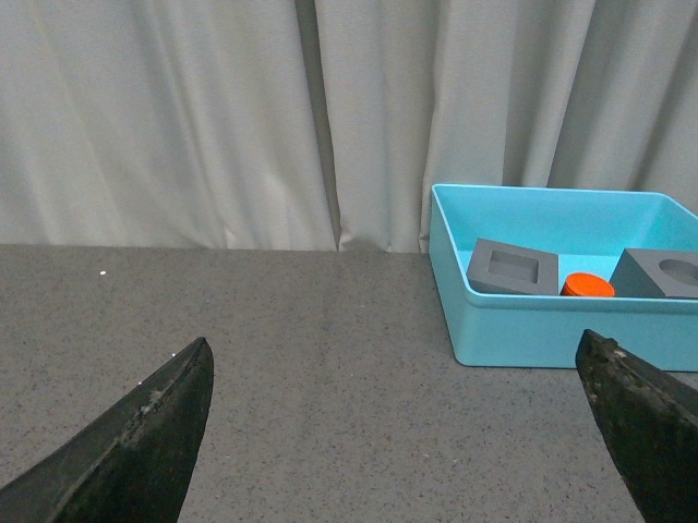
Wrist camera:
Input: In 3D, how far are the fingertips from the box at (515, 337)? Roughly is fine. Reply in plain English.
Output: It measures 358 mm.
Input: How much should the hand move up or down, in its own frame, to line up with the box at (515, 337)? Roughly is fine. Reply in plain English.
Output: Go 202 mm down.
